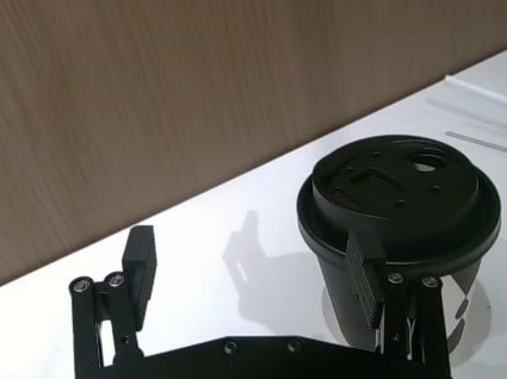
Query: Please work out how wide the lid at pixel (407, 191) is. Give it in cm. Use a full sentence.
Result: The span of the lid at pixel (407, 191) from edge to edge is 8.3 cm.
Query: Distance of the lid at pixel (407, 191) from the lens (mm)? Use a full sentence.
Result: The lid at pixel (407, 191) appears at a camera distance of 199 mm.
